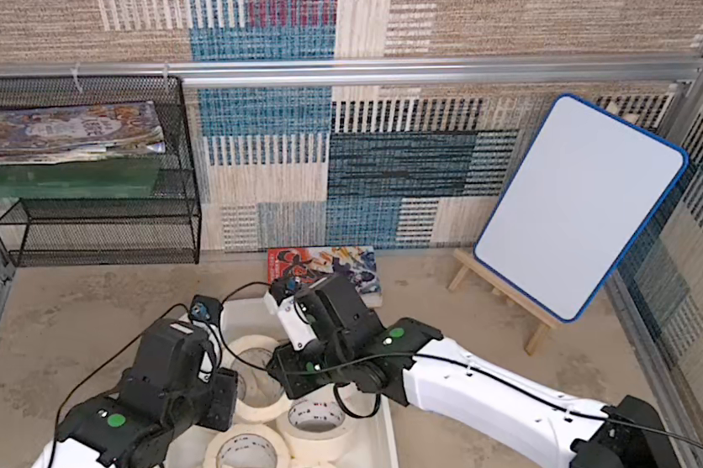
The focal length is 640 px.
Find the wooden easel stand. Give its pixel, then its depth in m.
(487, 277), 1.088 m
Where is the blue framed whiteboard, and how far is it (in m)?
(585, 179), 0.877 m
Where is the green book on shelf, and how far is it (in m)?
(117, 176), 1.041 m
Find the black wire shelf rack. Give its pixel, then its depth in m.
(102, 164), 0.829 m
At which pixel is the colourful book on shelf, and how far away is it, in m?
(115, 128), 0.878 m
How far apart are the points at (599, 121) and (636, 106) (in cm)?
20.0
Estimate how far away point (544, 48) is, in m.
0.969
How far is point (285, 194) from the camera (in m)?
1.180
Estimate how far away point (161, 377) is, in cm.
59.6
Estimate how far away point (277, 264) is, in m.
1.205
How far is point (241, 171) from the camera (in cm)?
114.2
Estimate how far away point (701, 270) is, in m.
1.020
